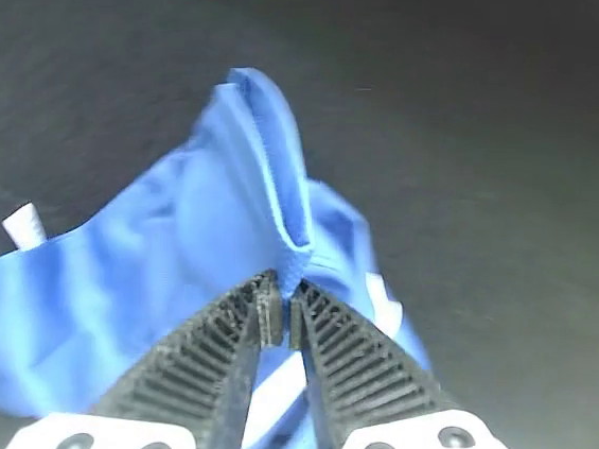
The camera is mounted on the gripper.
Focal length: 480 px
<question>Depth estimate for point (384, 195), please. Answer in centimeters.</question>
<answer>26.4 cm</answer>
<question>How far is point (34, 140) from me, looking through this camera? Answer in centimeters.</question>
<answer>25.9 cm</answer>
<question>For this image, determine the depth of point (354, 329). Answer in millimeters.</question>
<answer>107 mm</answer>
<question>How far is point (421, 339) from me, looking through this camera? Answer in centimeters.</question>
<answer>26.5 cm</answer>
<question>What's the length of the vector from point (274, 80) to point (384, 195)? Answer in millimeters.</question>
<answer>88 mm</answer>
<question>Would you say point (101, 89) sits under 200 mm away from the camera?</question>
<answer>No</answer>
